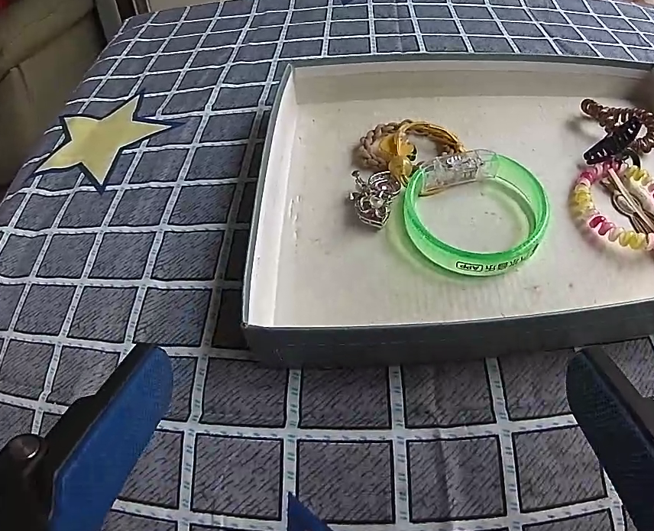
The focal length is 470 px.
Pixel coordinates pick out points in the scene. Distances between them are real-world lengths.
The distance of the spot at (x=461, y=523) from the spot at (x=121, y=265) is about 8 in.
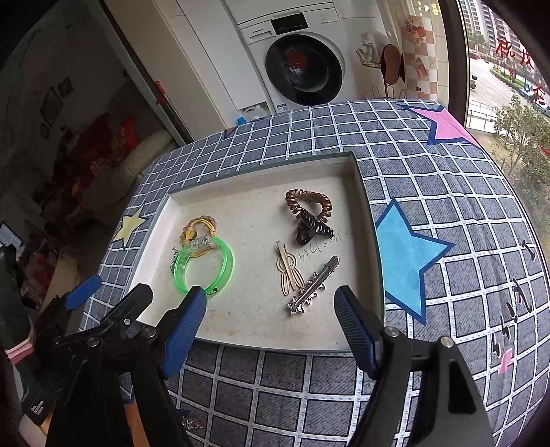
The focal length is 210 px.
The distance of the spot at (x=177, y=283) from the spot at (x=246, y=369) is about 5 in.
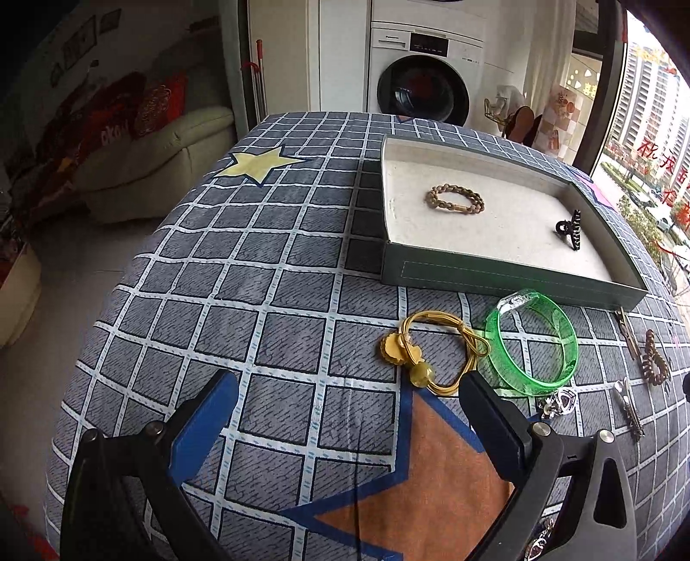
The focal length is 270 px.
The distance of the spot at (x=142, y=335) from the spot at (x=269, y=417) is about 5 in.
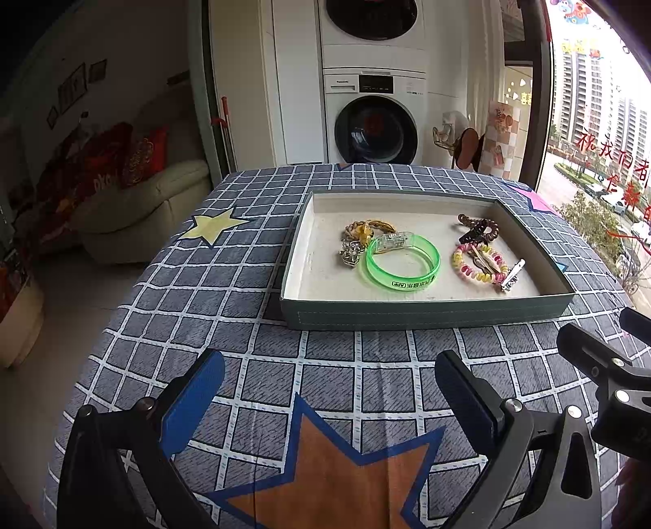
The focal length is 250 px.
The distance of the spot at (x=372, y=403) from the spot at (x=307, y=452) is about 2 in.
